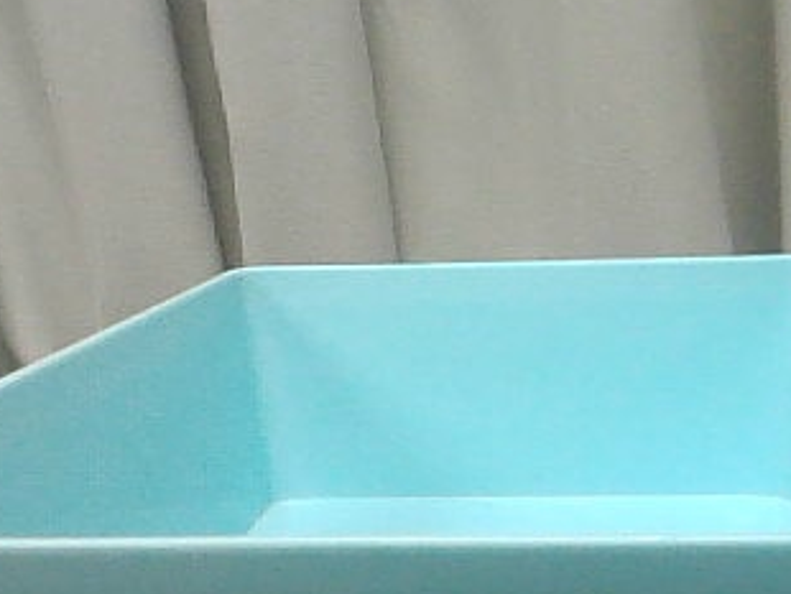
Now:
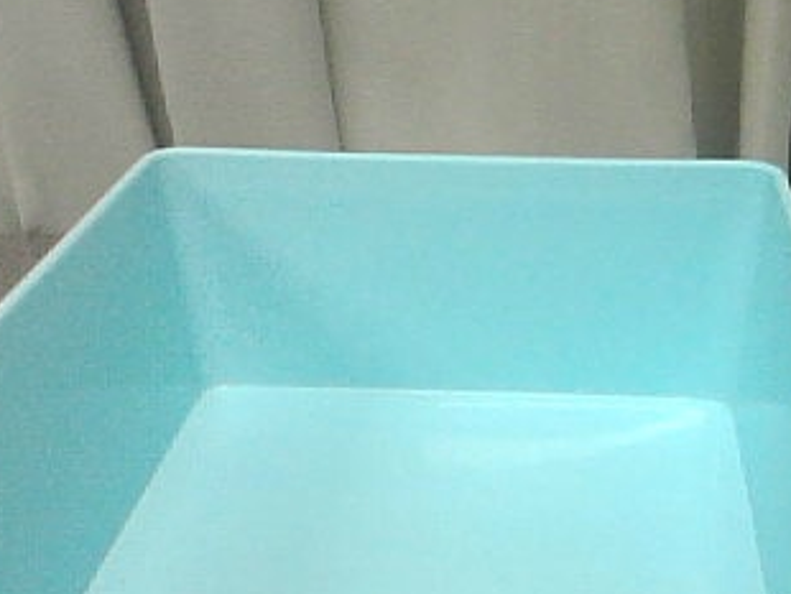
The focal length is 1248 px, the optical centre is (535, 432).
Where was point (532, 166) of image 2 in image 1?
[588, 267]
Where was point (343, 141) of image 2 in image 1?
hidden
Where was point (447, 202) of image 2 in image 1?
[508, 305]
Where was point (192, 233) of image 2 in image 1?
[267, 345]
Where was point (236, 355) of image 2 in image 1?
[303, 469]
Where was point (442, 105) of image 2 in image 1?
hidden
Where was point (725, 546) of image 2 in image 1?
out of view
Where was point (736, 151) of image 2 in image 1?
hidden
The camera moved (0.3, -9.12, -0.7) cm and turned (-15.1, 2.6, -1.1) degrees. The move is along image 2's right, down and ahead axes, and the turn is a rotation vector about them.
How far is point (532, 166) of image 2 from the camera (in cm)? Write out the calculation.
Same point in image 1: (588, 267)
Lens distortion: small
With the camera's turn undone = (588, 267) rotated by (15.1, -2.6, 1.1) degrees = (540, -87)
Shift in y = -87 - 166 = -253 px
Pixels from centre = -87 - 432 = -519 px
Depth = (focal length * move down - pixels from centre * move ahead) / shift = (1248 * (-9.12) - (-519) * (-0.7)) / (-253) = (-11381.76 - 363.3) / (-253) = -11745.06 / (-253) = 46.4 cm
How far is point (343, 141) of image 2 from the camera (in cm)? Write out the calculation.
Same point in image 1: hidden, so can't triangulate
Estimated depth ~ 66.0 cm
